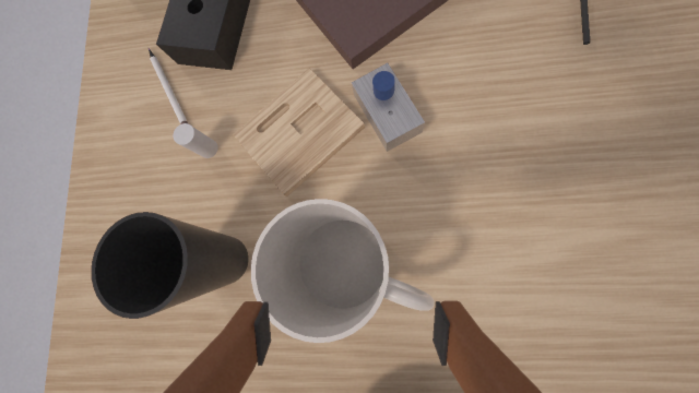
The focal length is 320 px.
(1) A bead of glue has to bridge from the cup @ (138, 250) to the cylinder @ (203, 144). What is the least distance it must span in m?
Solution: 0.083 m
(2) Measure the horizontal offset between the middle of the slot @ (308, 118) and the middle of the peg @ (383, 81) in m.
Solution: 0.079 m
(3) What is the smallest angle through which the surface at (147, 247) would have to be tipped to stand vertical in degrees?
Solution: 5°
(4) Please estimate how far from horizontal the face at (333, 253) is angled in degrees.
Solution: 0°
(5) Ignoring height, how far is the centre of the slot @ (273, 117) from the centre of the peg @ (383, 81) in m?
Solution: 0.115 m
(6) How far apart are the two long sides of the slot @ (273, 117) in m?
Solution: 0.010 m
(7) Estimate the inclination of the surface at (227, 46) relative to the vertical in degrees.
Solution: 0°
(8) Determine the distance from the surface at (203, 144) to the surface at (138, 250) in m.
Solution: 0.120 m
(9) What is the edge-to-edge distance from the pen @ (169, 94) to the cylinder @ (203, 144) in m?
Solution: 0.019 m
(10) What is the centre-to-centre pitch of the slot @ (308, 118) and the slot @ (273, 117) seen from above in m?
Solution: 0.037 m
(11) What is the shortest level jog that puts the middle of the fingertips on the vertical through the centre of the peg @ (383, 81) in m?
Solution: 0.181 m
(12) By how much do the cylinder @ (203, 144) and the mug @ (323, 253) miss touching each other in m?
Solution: 0.135 m
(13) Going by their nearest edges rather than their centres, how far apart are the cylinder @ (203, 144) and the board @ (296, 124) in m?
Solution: 0.023 m
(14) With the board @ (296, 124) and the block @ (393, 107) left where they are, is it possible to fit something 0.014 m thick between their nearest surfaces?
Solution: nope
